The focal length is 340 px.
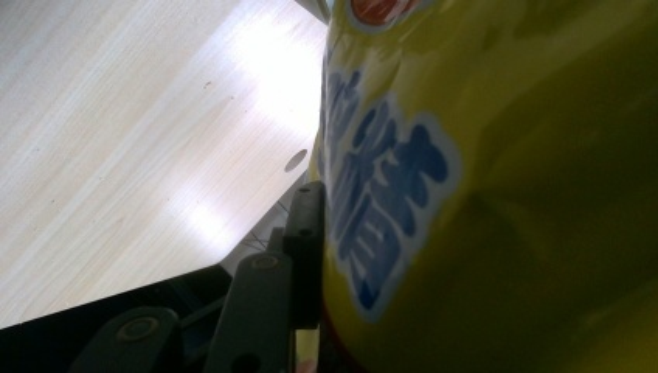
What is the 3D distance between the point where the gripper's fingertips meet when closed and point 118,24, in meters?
0.156

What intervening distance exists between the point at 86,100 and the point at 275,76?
0.531 ft

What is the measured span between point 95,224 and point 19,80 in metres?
0.156

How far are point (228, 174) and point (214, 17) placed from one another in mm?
215

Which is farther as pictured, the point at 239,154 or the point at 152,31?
the point at 239,154

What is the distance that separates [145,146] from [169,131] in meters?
0.021

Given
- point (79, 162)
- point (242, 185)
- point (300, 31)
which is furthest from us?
point (242, 185)

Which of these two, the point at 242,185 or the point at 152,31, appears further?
the point at 242,185

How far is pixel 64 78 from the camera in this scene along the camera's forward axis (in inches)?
6.64

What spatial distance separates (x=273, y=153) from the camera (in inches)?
17.89

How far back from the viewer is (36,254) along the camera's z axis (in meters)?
0.252

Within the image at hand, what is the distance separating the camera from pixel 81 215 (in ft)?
0.841

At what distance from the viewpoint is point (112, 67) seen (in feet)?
0.602

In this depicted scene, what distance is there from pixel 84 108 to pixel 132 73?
1.28 inches

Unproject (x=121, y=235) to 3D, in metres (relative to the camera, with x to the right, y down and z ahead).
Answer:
(-0.198, 0.046, 0.321)

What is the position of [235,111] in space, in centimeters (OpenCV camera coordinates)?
(-8.4, -6.9, 30.6)

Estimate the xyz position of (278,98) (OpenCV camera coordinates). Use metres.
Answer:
(-0.051, -0.092, 0.350)

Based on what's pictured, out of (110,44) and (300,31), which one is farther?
(300,31)

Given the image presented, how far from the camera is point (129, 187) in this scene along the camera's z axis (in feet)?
0.899

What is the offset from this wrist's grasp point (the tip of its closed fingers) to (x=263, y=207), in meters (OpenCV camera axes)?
(-0.125, 0.028, 0.492)

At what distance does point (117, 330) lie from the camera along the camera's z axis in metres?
0.063

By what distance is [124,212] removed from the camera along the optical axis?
295 millimetres

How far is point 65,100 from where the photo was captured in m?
0.178

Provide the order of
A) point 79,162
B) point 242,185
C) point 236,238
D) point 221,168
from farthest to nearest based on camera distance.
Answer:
point 236,238 → point 242,185 → point 221,168 → point 79,162

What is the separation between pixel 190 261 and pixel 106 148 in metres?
0.333

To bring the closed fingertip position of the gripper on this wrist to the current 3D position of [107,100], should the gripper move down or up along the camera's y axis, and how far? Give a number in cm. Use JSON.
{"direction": "up", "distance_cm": 5.9}

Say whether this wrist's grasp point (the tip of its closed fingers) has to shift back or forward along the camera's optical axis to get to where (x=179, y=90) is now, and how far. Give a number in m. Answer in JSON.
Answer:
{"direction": "forward", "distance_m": 0.123}
